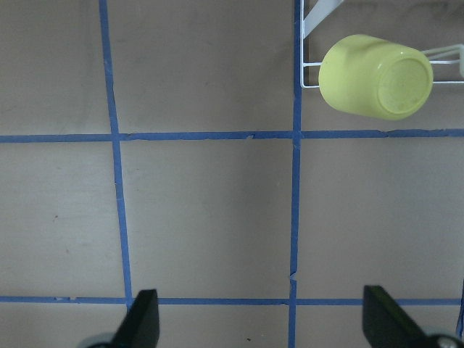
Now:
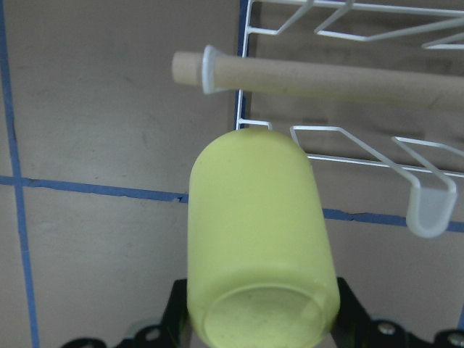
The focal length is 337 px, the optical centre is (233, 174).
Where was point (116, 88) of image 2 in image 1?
[199, 51]
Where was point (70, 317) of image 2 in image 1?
[160, 253]
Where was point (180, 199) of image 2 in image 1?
[253, 135]
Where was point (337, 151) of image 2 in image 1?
hidden
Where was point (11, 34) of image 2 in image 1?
[112, 14]
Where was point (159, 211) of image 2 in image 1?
[236, 148]
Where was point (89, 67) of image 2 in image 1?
[177, 36]
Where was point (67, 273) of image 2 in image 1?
[158, 213]
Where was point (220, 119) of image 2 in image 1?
[283, 67]
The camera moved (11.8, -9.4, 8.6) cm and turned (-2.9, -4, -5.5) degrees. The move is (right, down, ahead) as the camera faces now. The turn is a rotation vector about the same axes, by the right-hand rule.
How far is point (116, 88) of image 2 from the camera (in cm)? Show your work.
In image 1: (199, 51)
Lens distortion: small
With the camera's turn undone = (199, 51) rotated by (2.9, 4, 5.5) degrees = (235, 30)
Parallax in x = 235 - 116 = 119 px
Pixels from centre = 235 - 233 = 2 px
Depth = (focal length · move right - pixels from centre · move ahead) / parallax = (337 · 11.8 - 2 · 8.6) / 119 = (3976.6 - 17.2) / 119 = 3959.4 / 119 = 33.3 cm
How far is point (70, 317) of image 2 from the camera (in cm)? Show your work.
In image 1: (160, 253)
Lens distortion: small
With the camera's turn undone = (160, 253) rotated by (2.9, 4, 5.5) degrees = (179, 228)
Parallax in x = 179 - 70 = 109 px
Pixels from centre = 179 - 233 = -54 px
Depth = (focal length · move right - pixels from centre · move ahead) / parallax = (337 · 11.8 - (-54) · 8.6) / 109 = (3976.6 - (-464.4)) / 109 = 4441 / 109 = 40.7 cm
